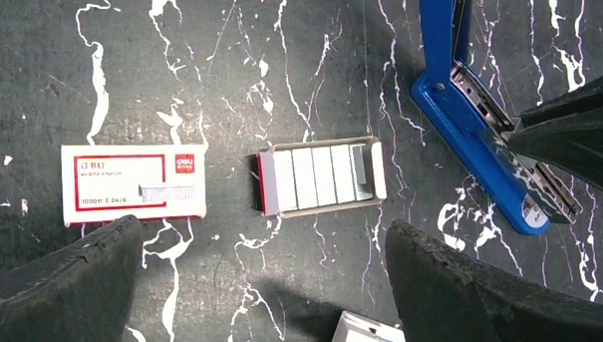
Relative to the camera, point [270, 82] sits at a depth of 10 in.
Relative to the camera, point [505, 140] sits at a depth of 11 in.
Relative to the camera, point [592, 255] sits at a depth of 14 in.
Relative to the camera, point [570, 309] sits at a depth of 3 in.
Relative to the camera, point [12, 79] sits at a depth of 8 in.
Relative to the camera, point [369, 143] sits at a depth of 11 in.
